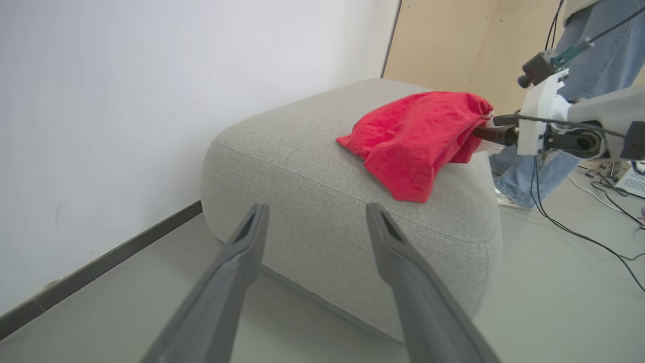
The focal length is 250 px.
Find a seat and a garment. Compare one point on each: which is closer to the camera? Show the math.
Seat: at (303, 177), depth ~ 40.7 cm
Garment: at (418, 135), depth ~ 35.4 cm
Comparison: 35.4 < 40.7
Closer: garment
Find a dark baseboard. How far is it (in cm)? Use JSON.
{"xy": [116, 256], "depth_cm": 59.3}
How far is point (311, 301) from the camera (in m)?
0.599
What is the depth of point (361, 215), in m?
0.373
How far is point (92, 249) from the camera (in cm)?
54.3
